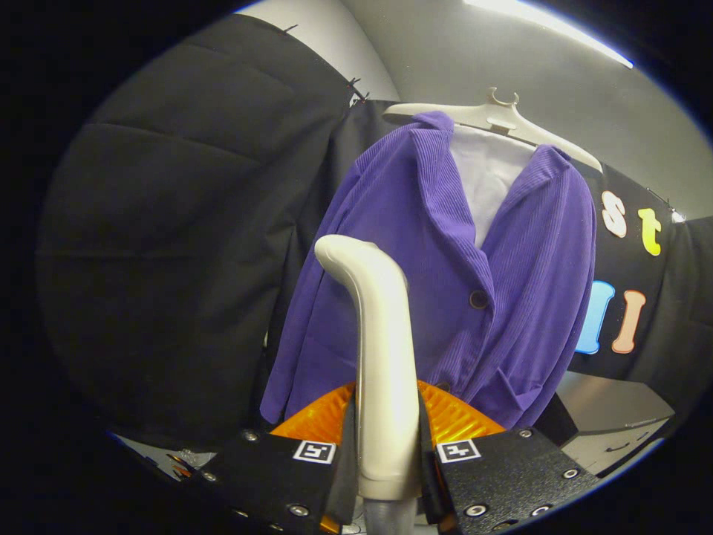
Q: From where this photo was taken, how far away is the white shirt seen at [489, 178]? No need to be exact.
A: about 0.26 m
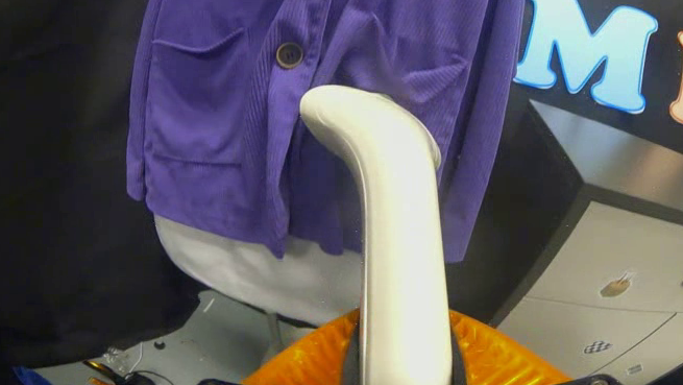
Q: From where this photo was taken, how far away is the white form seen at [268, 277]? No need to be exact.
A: about 0.34 m
